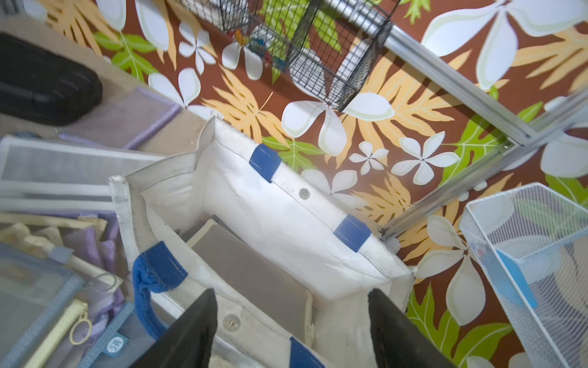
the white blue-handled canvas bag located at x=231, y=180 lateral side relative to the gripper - left
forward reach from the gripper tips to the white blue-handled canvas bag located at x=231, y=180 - 21 centimetres
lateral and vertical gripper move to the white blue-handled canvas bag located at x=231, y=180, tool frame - left: 9 centimetres, down: 4 centimetres
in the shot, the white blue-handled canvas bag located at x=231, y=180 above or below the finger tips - above
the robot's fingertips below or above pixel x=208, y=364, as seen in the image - above
